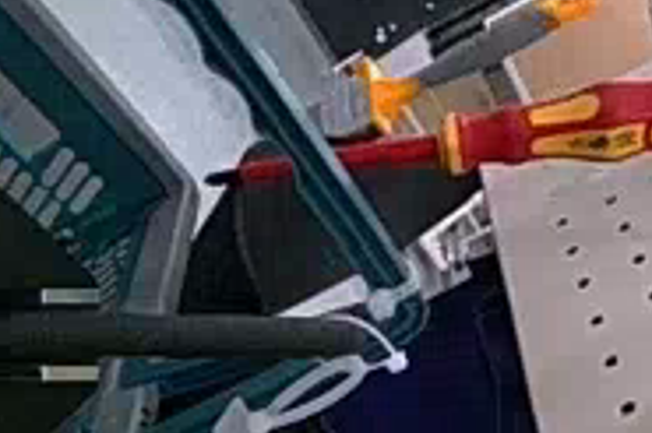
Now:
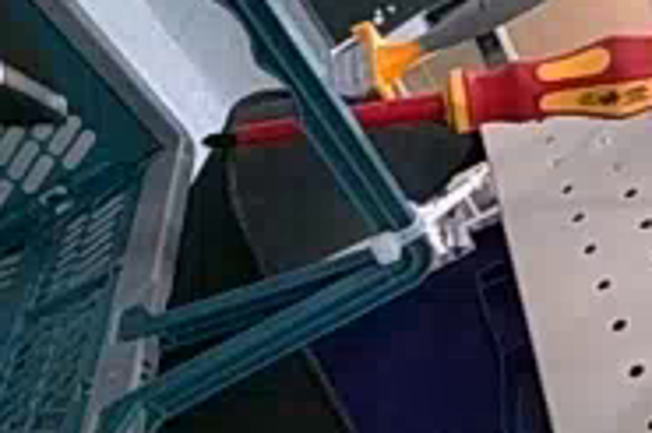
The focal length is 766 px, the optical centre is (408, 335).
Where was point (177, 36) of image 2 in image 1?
[181, 55]
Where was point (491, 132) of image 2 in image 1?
[486, 170]
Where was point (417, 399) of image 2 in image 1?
[414, 429]
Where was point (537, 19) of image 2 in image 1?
[539, 49]
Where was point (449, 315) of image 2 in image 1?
[446, 344]
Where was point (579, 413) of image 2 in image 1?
out of view
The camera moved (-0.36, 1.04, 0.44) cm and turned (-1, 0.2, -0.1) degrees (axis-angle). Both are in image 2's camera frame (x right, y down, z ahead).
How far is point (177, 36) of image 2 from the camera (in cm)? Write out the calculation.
In image 1: (181, 55)
Lens distortion: small
With the camera's turn undone = (181, 55) rotated by (1, -0.2, 0.1) degrees = (177, 39)
Shift in y = 39 - 36 = 3 px, too small to triangulate
Depth by eye ~ 265.6 cm
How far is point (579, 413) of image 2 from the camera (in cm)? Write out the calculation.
In image 1: out of view, so can't triangulate
Depth by eye ~ 31.1 cm
